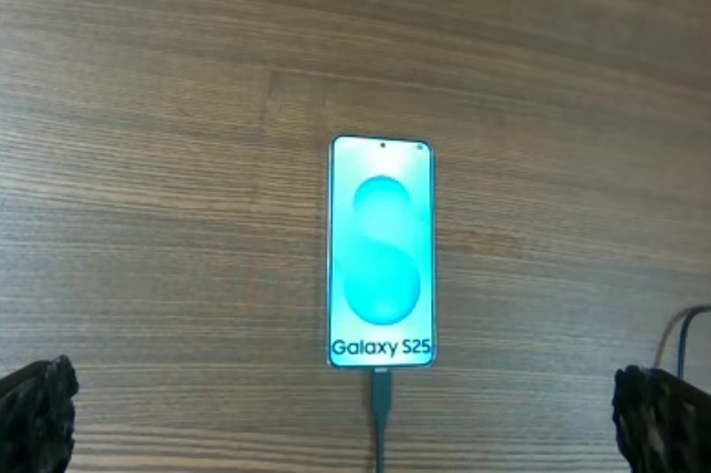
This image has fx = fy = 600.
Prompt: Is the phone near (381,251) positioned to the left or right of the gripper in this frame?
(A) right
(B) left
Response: (A)

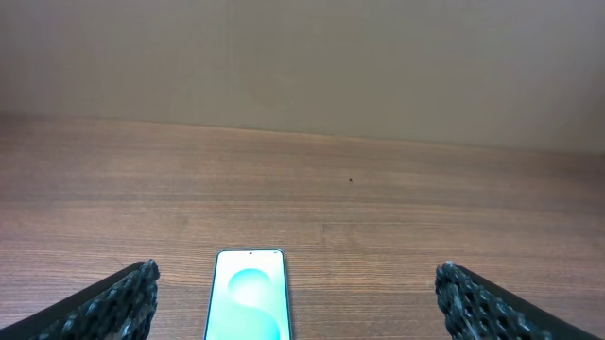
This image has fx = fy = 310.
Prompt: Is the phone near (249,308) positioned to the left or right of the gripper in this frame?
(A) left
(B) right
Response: (A)

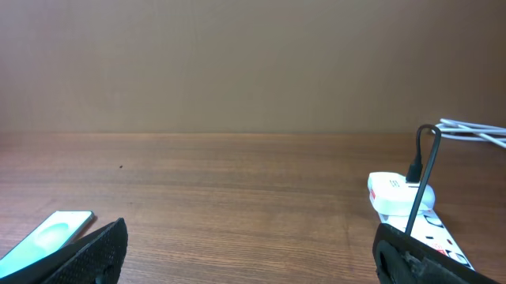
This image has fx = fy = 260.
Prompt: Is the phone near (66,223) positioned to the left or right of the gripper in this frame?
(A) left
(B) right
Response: (A)

